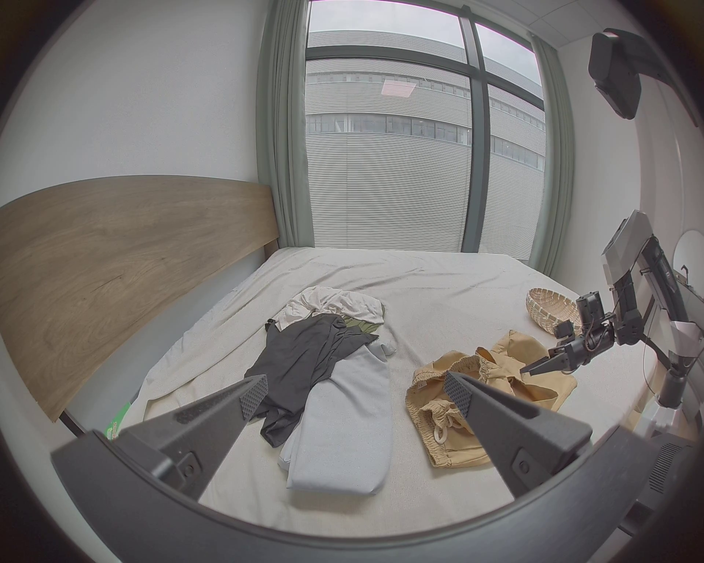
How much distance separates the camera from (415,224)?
1.474 m

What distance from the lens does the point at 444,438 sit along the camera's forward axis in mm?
243

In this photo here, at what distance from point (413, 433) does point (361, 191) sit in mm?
1467

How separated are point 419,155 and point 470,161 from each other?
1.558 ft

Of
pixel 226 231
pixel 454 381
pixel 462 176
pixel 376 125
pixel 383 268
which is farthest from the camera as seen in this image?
pixel 462 176

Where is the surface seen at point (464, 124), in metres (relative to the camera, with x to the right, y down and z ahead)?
(0.936, -1.313, 1.149)

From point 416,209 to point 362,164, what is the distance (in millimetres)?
557

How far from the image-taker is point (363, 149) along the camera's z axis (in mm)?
1257

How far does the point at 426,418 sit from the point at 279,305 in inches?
22.32

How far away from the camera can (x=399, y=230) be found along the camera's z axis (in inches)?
58.57

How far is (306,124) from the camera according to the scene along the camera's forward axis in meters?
1.168

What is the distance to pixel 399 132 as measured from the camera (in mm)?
1200

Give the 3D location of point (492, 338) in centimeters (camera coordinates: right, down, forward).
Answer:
(43.5, 17.3, 48.9)

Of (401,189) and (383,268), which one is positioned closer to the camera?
(383,268)

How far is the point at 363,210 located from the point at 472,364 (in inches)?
52.76

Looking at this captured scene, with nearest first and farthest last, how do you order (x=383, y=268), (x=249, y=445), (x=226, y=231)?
(x=249, y=445), (x=226, y=231), (x=383, y=268)

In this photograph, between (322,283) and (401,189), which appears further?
(401,189)

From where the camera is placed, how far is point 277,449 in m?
0.222

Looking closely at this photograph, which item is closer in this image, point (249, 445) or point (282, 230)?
point (249, 445)

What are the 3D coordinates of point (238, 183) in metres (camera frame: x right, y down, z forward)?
(-0.580, -0.506, 0.820)

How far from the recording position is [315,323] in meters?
0.491

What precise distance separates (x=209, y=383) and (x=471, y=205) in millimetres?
1903

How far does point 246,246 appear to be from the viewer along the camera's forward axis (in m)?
0.915
